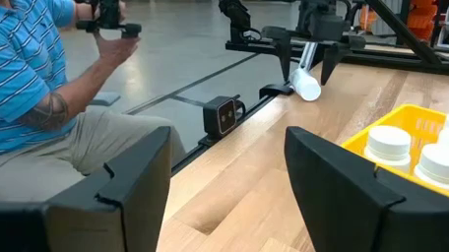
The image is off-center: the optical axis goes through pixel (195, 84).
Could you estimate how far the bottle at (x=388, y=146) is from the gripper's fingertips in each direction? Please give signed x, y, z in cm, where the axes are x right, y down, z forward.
(16.9, 4.0, 18.7)
